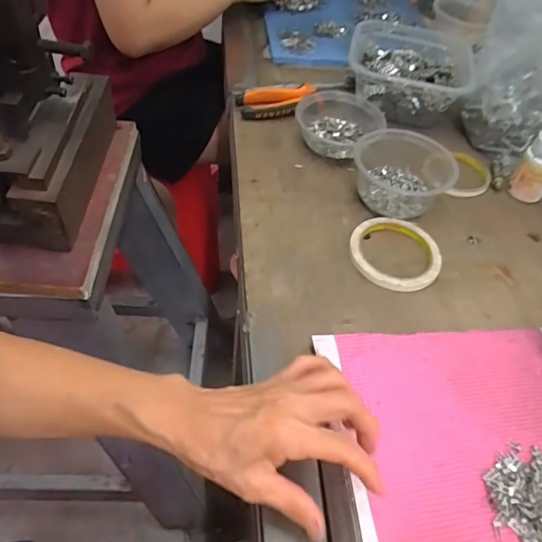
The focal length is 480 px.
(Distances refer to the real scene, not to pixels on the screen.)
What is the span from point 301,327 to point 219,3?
61.7cm

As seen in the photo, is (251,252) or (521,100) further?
(521,100)

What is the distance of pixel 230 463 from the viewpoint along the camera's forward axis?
1.058ft

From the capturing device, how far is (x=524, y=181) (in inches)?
23.11

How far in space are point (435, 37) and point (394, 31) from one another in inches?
2.69

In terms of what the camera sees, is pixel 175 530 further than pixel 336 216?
Yes

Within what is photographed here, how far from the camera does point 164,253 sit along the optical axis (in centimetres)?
93.2

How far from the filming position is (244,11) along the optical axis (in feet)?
2.738

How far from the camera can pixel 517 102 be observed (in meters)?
0.640

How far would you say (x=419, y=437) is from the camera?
15.43 inches

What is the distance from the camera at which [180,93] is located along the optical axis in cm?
89.1

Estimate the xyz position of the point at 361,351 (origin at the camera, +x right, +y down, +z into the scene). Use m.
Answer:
(0.081, 0.071, 0.436)

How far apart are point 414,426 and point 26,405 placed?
0.295m

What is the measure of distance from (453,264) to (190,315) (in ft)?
2.228

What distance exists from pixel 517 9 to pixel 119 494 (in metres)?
0.938

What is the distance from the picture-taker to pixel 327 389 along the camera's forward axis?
352mm

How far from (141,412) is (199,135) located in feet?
2.337

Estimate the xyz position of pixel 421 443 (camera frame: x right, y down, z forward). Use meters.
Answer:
(0.119, 0.136, 0.389)

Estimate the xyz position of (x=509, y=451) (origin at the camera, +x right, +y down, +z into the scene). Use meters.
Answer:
(0.189, 0.142, 0.389)

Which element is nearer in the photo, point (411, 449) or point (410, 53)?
point (411, 449)

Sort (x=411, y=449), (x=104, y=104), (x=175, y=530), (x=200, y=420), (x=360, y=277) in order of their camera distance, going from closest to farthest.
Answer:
(x=200, y=420) → (x=411, y=449) → (x=360, y=277) → (x=104, y=104) → (x=175, y=530)

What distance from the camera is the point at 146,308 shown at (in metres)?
1.121

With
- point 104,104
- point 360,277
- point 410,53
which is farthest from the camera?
point 410,53
